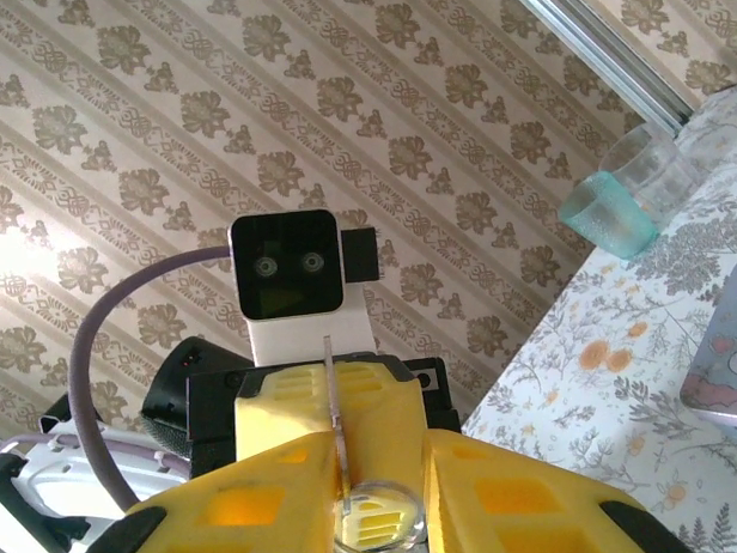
Q1. Measure how far point <562, 101> and point <712, 144> are from each other. [centimetres] Digits only.
A1. 22.7

Q2. When you look at this picture and think about how far things are from the camera, which would you say is nearer, point <402, 478> or point <712, 144>?
A2. point <402, 478>

Q3. Which is nearest the camera out of point <354, 332> and point <519, 71>?
A3. point <354, 332>

Q4. Point <259, 305> — depth? [centimetres] Digits only.
A4. 18.3

Q5. Estimate how far from the lens point <583, 95> is. [centimetres] Digits only.
A5. 73.8

Q6. What's the range from the camera to point <562, 101>? [centimetres] Digits only.
A6. 73.5

